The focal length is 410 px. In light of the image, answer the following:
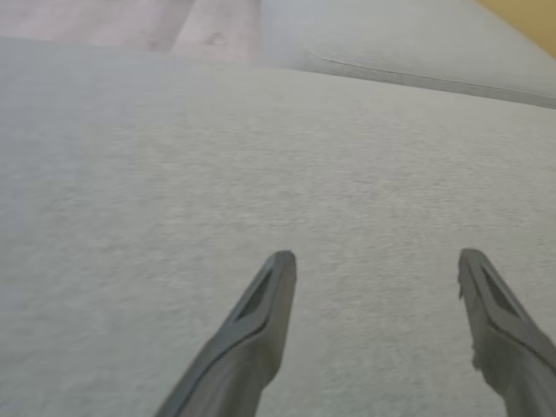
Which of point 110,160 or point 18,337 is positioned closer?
point 18,337

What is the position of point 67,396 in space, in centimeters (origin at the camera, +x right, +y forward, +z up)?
(-7.0, 15.3, -6.4)

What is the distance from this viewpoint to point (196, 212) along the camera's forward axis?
0.726 ft

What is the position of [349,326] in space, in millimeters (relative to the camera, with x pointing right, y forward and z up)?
(30, 174, -51)

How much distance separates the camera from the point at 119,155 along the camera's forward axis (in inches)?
9.94

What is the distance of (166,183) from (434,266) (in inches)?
5.79

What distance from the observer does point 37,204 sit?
21.9 centimetres

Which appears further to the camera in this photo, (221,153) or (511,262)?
(221,153)

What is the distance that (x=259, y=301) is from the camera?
3.59 inches

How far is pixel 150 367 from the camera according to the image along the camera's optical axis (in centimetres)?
16.1

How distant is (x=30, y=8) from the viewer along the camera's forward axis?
4.963ft

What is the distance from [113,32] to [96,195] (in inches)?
54.92

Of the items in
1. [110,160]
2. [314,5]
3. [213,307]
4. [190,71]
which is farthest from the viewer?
[314,5]

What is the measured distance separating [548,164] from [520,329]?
28.4 centimetres

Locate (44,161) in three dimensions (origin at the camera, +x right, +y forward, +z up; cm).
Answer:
(-11.8, 24.4, 2.4)

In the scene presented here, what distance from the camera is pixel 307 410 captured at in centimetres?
15.0

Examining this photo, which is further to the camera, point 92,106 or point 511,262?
point 92,106

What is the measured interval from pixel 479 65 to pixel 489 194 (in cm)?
44.2

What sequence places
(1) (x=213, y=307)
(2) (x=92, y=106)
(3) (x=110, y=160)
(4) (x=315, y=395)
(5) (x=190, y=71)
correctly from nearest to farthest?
(4) (x=315, y=395) → (1) (x=213, y=307) → (3) (x=110, y=160) → (2) (x=92, y=106) → (5) (x=190, y=71)

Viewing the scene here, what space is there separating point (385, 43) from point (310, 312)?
526 mm

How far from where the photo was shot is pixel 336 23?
0.635m

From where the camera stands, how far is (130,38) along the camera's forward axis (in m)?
1.422

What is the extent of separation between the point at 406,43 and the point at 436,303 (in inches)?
20.69
